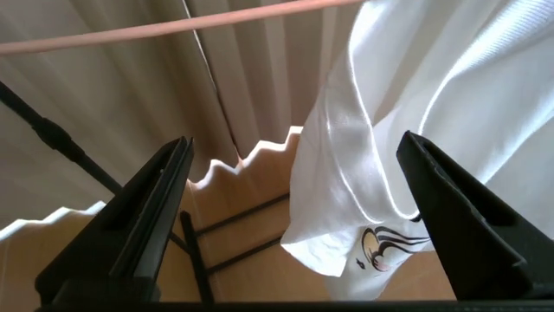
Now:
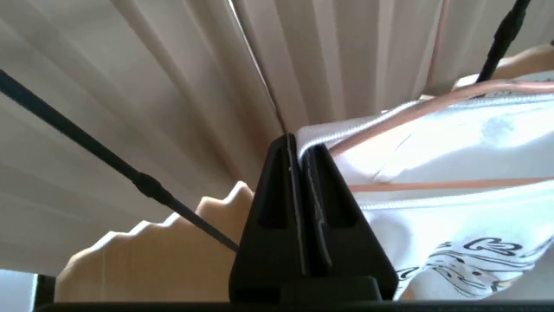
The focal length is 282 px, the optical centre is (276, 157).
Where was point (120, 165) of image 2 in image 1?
[17, 104]
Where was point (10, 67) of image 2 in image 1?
out of view
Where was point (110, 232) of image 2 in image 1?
[18, 221]
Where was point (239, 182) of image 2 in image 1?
hidden
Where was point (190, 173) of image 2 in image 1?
[121, 154]
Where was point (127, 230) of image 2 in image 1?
[42, 218]
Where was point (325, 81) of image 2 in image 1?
[271, 71]
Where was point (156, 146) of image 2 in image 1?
[82, 118]
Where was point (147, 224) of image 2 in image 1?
[67, 210]
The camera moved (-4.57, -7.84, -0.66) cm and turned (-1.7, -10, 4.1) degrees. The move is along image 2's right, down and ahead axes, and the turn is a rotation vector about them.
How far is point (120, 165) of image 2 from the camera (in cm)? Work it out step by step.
Match in image 1: (17, 104)
Lens distortion: too large to triangulate
Estimated depth ~ 45.3 cm
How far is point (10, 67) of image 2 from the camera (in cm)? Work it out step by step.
Match in image 1: out of view, so can't triangulate
Estimated depth ~ 66.5 cm
